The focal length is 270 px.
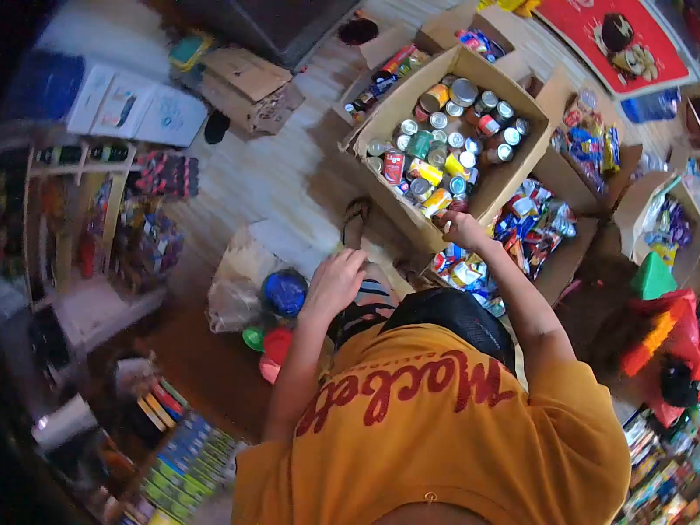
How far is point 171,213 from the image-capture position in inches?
49.61

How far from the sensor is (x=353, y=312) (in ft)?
2.046

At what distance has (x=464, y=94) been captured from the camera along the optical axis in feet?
2.054

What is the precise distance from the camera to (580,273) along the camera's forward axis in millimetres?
763

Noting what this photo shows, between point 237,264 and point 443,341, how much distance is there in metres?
0.845

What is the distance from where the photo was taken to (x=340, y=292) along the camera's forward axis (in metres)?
0.397

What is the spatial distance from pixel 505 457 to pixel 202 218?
4.986 ft

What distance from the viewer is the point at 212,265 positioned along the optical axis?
1.356m

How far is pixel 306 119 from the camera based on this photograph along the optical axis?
1147mm

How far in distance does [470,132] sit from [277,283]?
843mm

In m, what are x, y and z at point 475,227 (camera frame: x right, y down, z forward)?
(0.229, -0.066, 0.454)

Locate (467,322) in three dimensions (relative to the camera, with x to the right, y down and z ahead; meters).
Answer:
(0.165, 0.087, 0.350)

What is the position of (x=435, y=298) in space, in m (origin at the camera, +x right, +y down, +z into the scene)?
(0.134, 0.057, 0.407)

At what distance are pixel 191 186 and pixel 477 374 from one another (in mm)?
1523

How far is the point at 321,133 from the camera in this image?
1.156 m

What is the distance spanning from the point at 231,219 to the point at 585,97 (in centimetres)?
169.1

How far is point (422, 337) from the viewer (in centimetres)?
35.4
